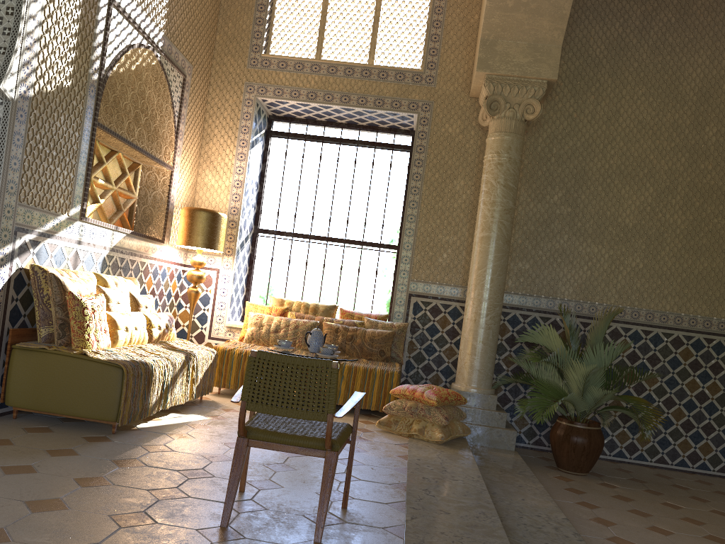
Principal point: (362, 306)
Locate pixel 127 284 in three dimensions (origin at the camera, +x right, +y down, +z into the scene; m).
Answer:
(-3.11, -0.30, 8.27)

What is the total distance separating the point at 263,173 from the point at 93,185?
13.6 ft

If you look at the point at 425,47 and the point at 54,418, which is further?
the point at 425,47

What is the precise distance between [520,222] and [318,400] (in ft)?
23.6

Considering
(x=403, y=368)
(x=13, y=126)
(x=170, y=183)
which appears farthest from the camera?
(x=403, y=368)

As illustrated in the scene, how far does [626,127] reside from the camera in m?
10.3

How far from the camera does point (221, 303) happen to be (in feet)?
35.6

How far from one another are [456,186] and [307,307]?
3222 mm

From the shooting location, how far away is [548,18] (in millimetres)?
9133

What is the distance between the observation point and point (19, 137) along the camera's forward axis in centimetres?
614

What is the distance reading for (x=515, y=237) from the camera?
10.5 m

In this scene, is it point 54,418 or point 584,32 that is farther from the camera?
point 584,32

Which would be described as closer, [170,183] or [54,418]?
[54,418]

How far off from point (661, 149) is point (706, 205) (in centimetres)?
117

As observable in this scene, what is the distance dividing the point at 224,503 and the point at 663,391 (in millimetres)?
8351

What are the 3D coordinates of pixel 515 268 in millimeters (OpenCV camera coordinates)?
(2545, -637, 10457)

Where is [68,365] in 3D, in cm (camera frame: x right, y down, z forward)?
(-293, 58, 624)

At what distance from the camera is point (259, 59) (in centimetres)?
1086

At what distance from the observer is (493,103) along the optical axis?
31.4ft

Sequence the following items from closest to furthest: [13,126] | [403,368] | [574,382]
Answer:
1. [13,126]
2. [574,382]
3. [403,368]

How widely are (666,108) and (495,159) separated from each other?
3.18m

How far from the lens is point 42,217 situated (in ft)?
21.9

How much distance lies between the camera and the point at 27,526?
3811 mm
